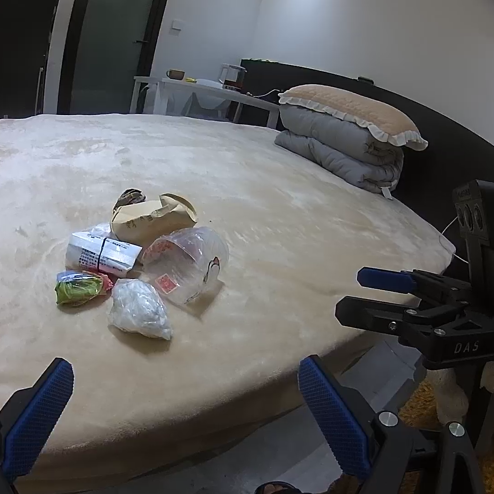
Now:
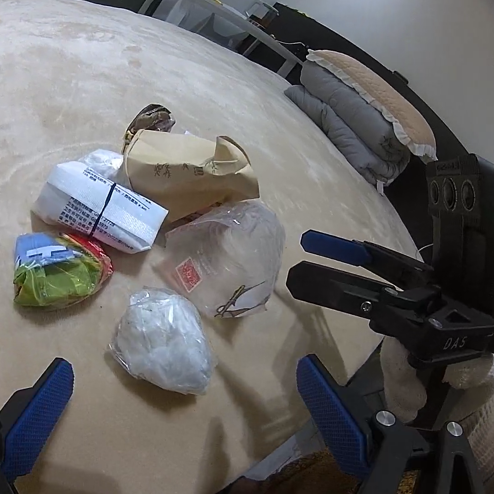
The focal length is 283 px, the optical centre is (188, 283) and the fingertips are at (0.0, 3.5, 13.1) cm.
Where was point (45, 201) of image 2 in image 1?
[70, 254]
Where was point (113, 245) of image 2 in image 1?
[111, 271]
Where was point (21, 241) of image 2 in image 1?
[59, 275]
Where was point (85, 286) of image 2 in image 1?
[93, 290]
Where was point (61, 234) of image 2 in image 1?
[81, 271]
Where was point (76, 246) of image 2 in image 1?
[89, 273]
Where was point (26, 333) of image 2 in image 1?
[64, 318]
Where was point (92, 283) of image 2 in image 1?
[97, 288]
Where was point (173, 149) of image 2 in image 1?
[137, 212]
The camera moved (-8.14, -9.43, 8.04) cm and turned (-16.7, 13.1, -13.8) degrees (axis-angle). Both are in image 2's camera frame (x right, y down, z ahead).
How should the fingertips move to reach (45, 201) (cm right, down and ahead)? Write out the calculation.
Match in image 1: (70, 254)
Lens distortion: large, but it mostly cancels out here
Without the rotation = (70, 254) rotated by (16.7, -13.1, 13.8) degrees = (-8, 110)
Shift in y = 110 − 201 = -91 px
Pixels from centre = 110 − 283 = -173 px
Depth = (focal length × move down − pixels from centre × move ahead) / shift = (283 × (-9.43) − (-173) × 8.04) / (-91) = (-2668.69 − (-1390.92)) / (-91) = -1277.77 / (-91) = 14.0 cm
Right of the camera ≈ -8.0 cm
Down from the camera ≈ -4.7 cm
Offset = (right, down, depth) − fingertips = (-8.0, -4.7, 14.0) − (0.0, 3.5, 13.1) = (-8.0, -8.2, 0.9) cm
Between the fingers? no
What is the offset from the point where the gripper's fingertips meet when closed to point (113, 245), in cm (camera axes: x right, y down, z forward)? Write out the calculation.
Match in image 1: (111, 271)
Lens distortion: small
Without the rotation = (111, 271) rotated by (16.7, -13.1, 13.8) degrees = (44, 149)
Shift in y = 149 − 245 = -96 px
Pixels from centre = 149 − 283 = -134 px
Depth = (focal length × move down − pixels from centre × move ahead) / shift = (283 × (-9.43) − (-134) × 8.04) / (-96) = (-2668.69 − (-1077.36)) / (-96) = -1591.33 / (-96) = 16.6 cm
Right of the camera = (x − centre x) × depth / focal length = (113 − 188) × 16.6 / 283 = -4.4 cm
Down from the camera = (y − centre y) × depth / focal length = (245 − 283) × 16.6 / 283 = -2.2 cm
Offset = (right, down, depth) − fingertips = (-4.4, -2.2, 16.6) − (0.0, 3.5, 13.1) = (-4.4, -5.7, 3.5) cm
Between the fingers? no
